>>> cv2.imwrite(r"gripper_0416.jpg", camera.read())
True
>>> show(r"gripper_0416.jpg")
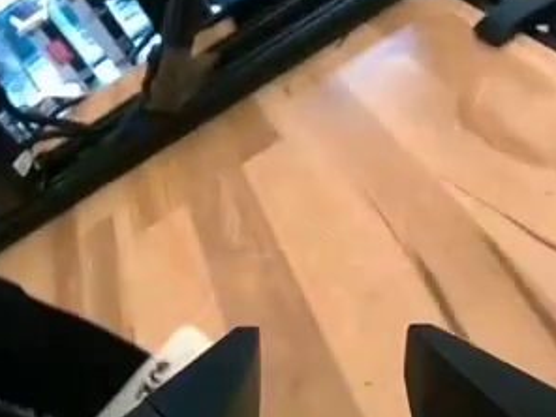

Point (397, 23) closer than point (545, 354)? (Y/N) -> N
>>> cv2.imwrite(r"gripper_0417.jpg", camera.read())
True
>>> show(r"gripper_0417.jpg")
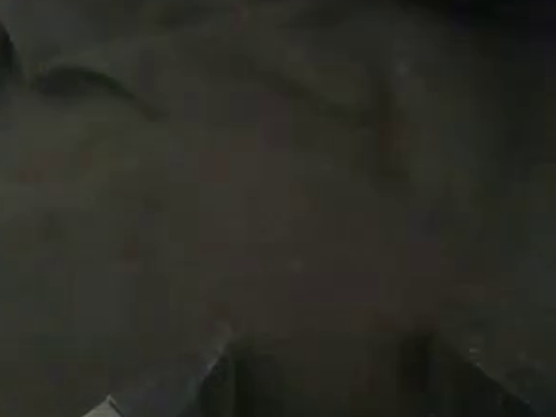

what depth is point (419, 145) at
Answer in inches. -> 4.5
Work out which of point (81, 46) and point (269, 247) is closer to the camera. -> point (269, 247)
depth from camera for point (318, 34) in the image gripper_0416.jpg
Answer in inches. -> 18.4
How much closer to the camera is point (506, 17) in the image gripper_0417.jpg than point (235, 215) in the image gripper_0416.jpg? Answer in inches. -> 9.9
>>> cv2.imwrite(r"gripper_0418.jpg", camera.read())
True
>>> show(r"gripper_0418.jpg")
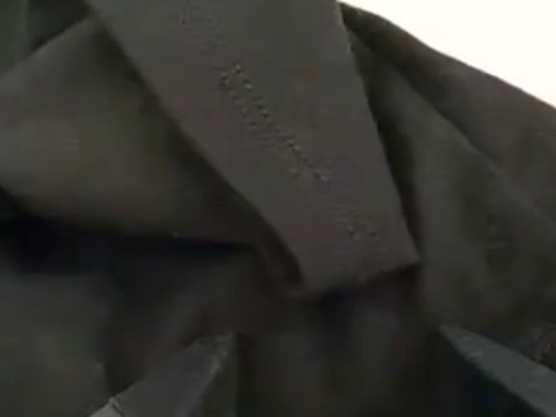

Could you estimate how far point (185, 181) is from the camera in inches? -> 5.1
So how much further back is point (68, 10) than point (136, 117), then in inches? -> 1.3
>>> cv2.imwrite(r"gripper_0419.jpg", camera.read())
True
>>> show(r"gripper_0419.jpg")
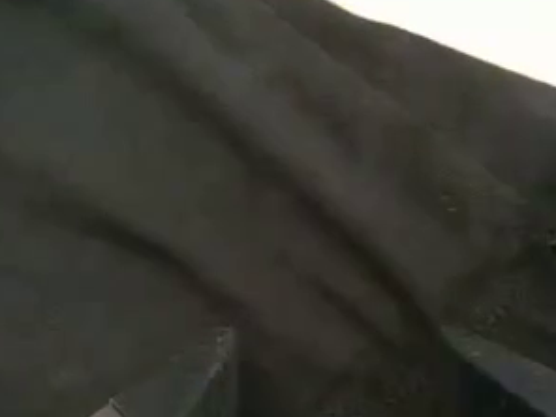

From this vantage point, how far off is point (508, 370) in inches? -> 3.2
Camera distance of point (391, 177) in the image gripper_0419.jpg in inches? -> 5.1
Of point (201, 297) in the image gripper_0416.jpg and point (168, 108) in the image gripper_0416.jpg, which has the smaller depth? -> point (201, 297) in the image gripper_0416.jpg
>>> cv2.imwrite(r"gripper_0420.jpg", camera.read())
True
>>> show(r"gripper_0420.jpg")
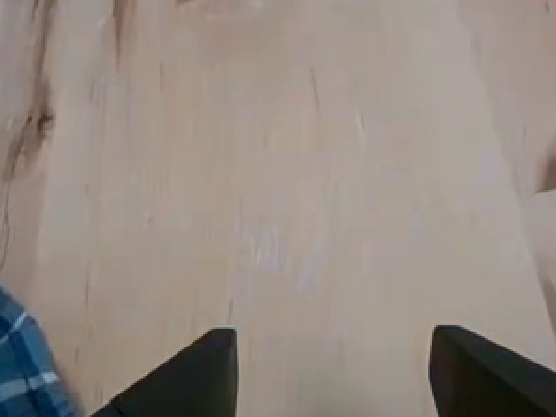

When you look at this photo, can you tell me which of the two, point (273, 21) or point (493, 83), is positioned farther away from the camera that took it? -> point (273, 21)
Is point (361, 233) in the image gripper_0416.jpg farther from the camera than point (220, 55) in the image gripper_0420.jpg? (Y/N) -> Y
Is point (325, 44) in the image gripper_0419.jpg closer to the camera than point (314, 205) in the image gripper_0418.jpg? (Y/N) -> N
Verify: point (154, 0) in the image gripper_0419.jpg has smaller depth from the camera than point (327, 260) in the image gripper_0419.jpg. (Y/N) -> N
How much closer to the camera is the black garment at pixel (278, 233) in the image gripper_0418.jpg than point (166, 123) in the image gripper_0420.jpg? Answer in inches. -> 2.8
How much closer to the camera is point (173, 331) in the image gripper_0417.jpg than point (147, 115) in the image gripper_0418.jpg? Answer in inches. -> 1.0
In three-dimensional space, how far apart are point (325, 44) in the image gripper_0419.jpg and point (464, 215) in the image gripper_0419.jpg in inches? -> 2.1
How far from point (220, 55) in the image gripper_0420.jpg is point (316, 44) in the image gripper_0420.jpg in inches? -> 1.2
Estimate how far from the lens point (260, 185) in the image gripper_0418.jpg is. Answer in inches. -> 4.7
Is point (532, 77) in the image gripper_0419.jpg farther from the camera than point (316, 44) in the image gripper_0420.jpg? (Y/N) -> N
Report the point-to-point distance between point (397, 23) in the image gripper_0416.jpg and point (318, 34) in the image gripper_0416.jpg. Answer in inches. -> 2.3
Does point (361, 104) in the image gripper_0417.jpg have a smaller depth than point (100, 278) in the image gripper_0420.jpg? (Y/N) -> Y
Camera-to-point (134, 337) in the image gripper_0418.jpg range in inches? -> 5.0
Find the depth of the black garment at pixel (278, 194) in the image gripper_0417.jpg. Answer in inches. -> 4.6
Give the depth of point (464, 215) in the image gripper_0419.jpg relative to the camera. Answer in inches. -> 4.8
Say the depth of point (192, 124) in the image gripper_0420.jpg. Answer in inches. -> 7.3
